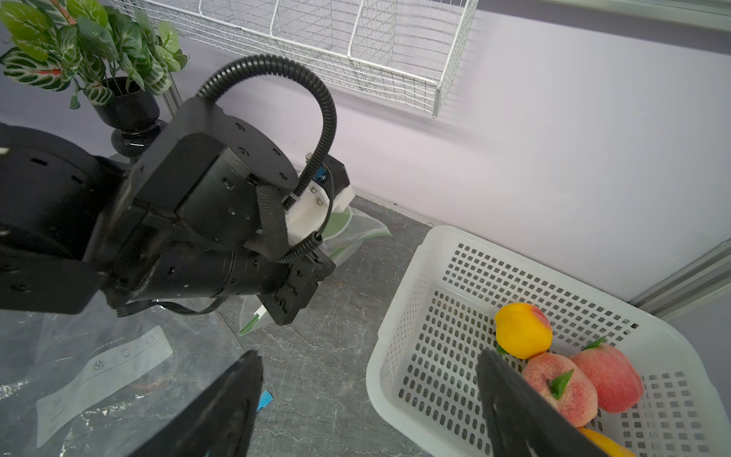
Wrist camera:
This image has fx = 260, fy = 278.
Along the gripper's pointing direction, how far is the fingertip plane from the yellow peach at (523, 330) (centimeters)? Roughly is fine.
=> 19 centimeters ahead.
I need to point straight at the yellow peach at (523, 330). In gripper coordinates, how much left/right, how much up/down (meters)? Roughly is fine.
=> Move the gripper 0.21 meters right and 0.19 meters down.
